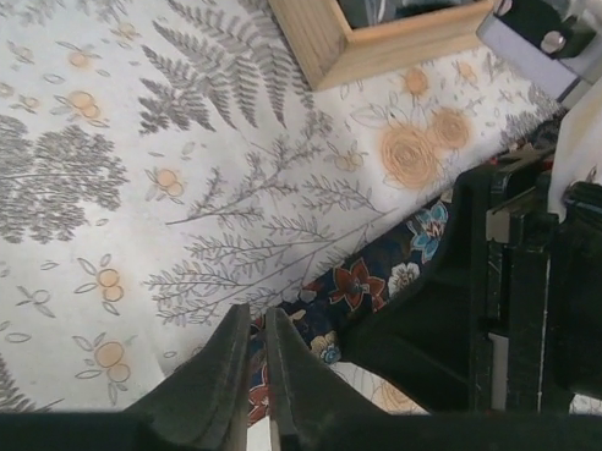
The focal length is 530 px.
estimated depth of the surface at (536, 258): 15.3 cm
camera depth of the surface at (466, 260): 18.8 cm
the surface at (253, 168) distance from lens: 29.7 cm
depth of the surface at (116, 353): 24.2 cm
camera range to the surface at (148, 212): 26.7 cm
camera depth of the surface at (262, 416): 25.3 cm
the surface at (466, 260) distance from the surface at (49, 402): 18.7 cm
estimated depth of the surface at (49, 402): 22.5 cm
